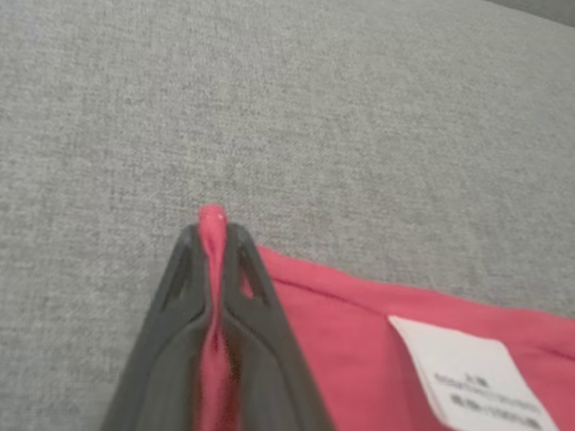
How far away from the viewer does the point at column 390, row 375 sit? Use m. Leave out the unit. 0.103
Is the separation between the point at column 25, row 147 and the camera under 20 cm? Yes.
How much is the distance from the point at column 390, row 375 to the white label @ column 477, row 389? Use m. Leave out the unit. 0.016
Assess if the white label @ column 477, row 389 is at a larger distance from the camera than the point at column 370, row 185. No.
